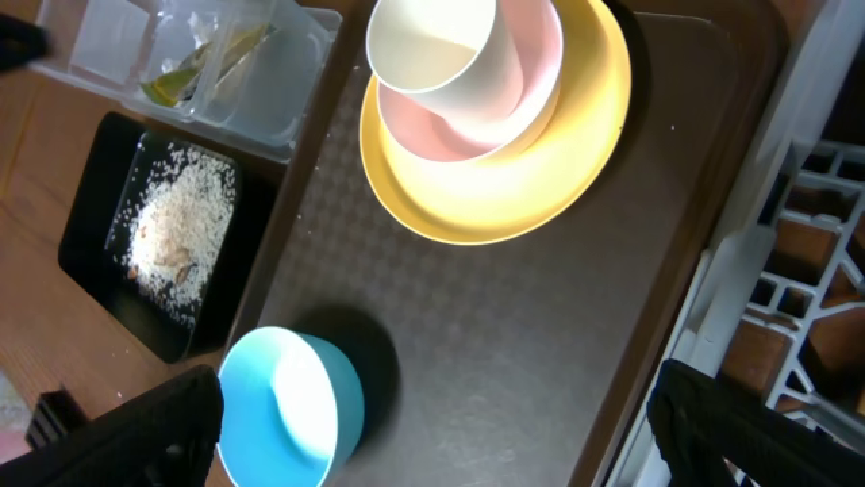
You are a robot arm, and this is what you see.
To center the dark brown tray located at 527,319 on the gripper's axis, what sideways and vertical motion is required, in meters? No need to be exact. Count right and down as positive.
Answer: (+0.06, +0.08)
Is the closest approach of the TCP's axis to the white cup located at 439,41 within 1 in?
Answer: No.
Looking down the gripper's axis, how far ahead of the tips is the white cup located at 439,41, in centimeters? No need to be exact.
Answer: 18
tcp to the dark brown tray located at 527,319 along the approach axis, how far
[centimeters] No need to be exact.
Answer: 15
